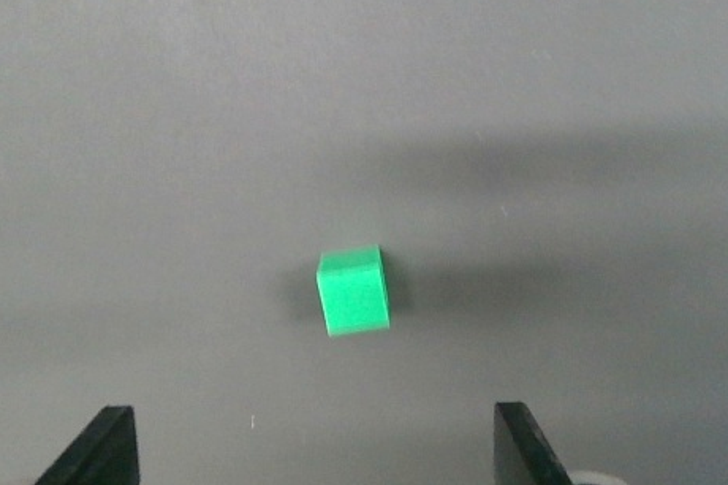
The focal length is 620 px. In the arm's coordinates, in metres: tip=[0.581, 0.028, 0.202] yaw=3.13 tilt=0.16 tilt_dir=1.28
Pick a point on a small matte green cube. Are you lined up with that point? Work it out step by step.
Small matte green cube: at (348, 276)
Where the gripper would land: (353, 235)
Error right in the image ≈ -0.002 m
Error up in the image ≈ -0.015 m
Image right, in the arm's axes = (cos(yaw), sin(yaw)) = (cos(3.13), sin(3.13)) = (-1.000, 0.012)
Image up, in the arm's axes = (-sin(yaw), cos(yaw)) = (-0.012, -1.000)
Move = error right × image right + error up × image up = -0.002 × (-1.000, 0.012) + (-0.015) × (-0.012, -1.000) = (0.002, 0.015) m
Goal = tip + move = (0.581, 0.028) + (0.002, 0.015) = (0.583, 0.043) m
Distance to move = √(0.002² + 0.015²) = 0.015 m
Lined up (within 0.02 m)? 0.015 < 0.02, so yes
